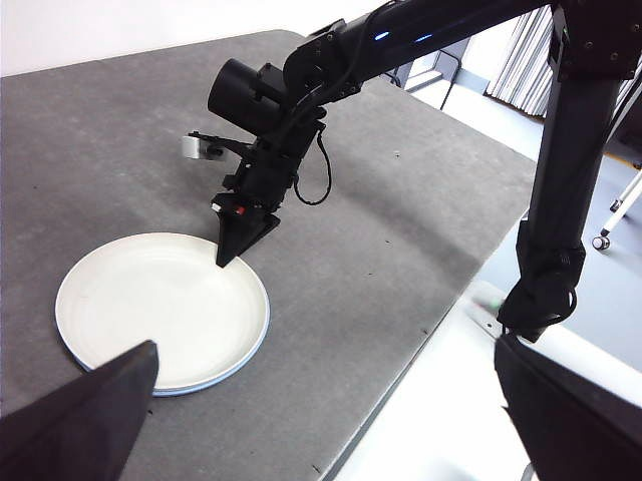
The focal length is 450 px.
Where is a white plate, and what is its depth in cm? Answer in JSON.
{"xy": [150, 295], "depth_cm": 50.3}
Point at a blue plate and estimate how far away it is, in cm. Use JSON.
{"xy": [206, 383], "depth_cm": 43.7}
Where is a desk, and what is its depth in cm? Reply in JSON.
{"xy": [402, 200], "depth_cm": 76.4}
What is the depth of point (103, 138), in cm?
69.2
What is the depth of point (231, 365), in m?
0.45
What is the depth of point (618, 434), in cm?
7.6
